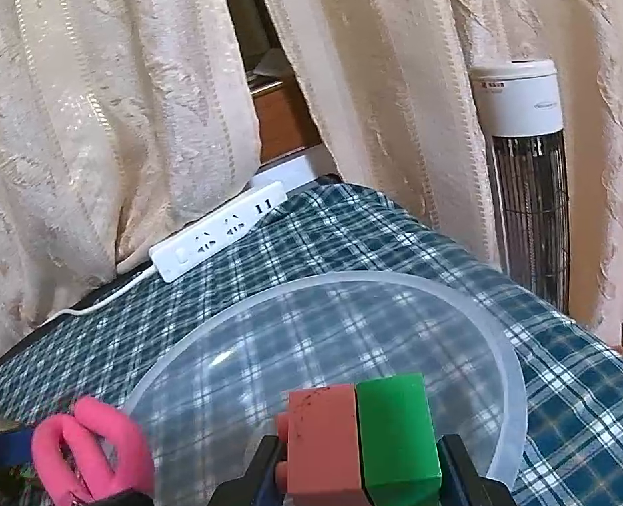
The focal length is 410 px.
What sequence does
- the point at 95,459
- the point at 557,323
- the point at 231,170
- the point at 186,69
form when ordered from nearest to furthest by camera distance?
1. the point at 95,459
2. the point at 557,323
3. the point at 186,69
4. the point at 231,170

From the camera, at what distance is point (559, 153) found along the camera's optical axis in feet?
1.620

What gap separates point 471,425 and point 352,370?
82mm

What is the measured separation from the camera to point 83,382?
353 millimetres

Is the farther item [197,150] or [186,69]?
[197,150]

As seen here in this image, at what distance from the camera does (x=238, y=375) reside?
267 mm

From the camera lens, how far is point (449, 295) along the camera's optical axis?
20.9cm

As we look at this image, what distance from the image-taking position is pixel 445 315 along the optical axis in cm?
20.8

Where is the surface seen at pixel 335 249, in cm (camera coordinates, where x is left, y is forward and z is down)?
(-2.2, 37.9, -0.3)

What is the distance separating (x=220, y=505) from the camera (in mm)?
77

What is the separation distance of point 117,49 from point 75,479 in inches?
20.93

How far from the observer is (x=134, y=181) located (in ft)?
1.757

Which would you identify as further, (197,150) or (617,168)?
(617,168)

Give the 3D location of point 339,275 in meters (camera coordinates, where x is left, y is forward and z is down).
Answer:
(-0.018, 0.264, 0.015)

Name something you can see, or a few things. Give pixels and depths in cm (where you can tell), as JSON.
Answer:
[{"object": "clear plastic bowl", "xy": [503, 377]}, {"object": "fan heater", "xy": [529, 170], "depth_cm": 51.4}]

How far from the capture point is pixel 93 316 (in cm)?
50.6

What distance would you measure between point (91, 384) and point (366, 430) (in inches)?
13.55

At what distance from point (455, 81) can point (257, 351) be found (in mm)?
370
